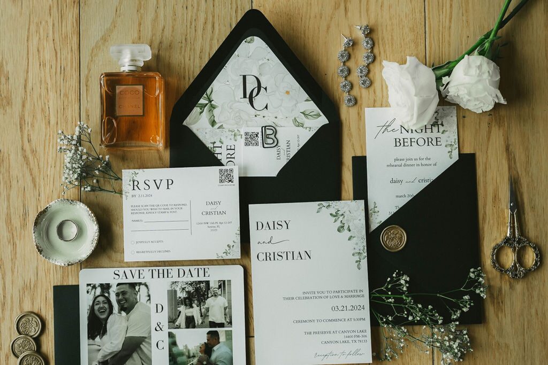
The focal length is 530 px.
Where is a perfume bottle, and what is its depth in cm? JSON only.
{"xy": [132, 101], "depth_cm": 56.4}
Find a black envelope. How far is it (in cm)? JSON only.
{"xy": [301, 167], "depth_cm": 57.6}
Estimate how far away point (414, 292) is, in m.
0.575
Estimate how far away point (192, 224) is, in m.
0.575
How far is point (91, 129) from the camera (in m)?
0.585
